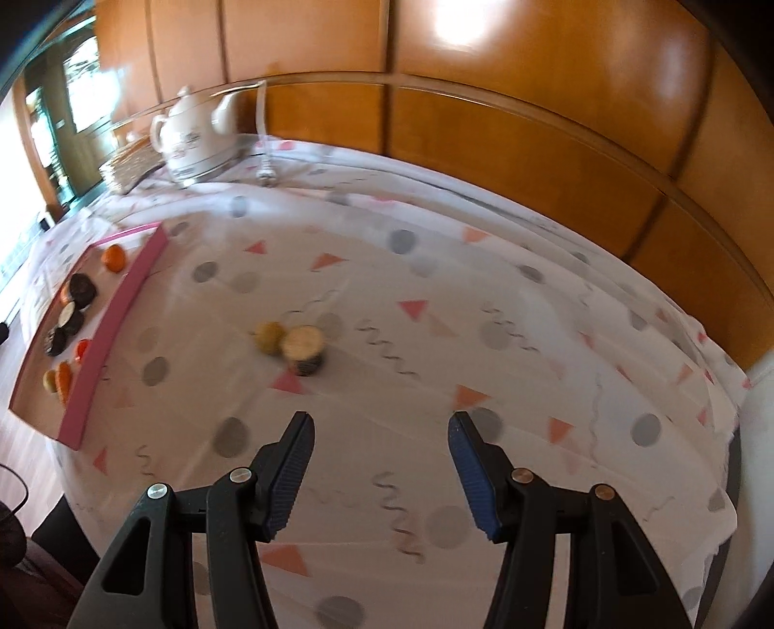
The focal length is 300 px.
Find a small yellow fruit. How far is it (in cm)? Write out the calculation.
Position in the image: (270, 337)
Endpoints: (263, 354), (273, 322)
Apparent size = √((273 − 263)² + (354 − 322)²) = 34 px
Physical size ≈ 2.6 cm
Depth = focal length × physical size / apparent size = 300 × 2.6 / 34 = 22.9 cm
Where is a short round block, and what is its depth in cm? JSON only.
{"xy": [304, 351], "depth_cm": 21.3}
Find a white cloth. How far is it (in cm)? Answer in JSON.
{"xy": [436, 314], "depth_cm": 26.7}
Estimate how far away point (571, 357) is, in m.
0.231
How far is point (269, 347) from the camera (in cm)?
22.2
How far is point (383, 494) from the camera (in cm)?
18.0
